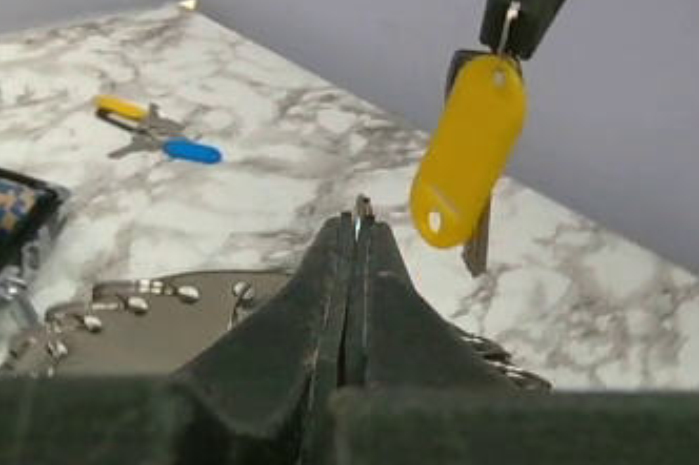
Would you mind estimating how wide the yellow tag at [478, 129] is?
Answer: ~0.017 m
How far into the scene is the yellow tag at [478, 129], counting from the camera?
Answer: ~0.187 m
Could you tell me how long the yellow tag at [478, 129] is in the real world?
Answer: ~0.048 m
